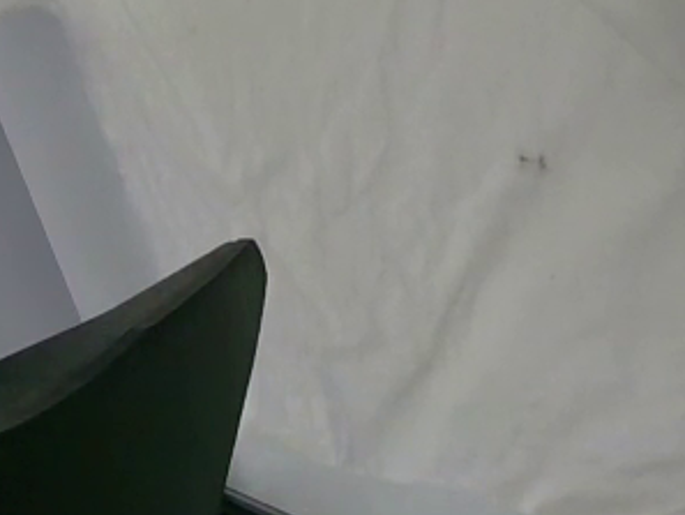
Prompt: I'm trying to figure out if the spot at (x=282, y=509) or the spot at (x=171, y=342) is closer to the camera. Which?
Response: The spot at (x=171, y=342) sits closer.

Prompt: I'm trying to figure out if the spot at (x=434, y=135) or the cream t-shirt near (x=556, y=51) is closer to the camera. Which?
Response: The cream t-shirt near (x=556, y=51) sits closer.

Prompt: I'm trying to figure out if the spot at (x=141, y=446) or the spot at (x=681, y=312) is closer to the camera. Which?
Response: The spot at (x=141, y=446) sits closer.

Prompt: I'm trying to figure out if the spot at (x=388, y=185) or the spot at (x=130, y=322) is closer to the camera. Which?
Response: The spot at (x=130, y=322) sits closer.

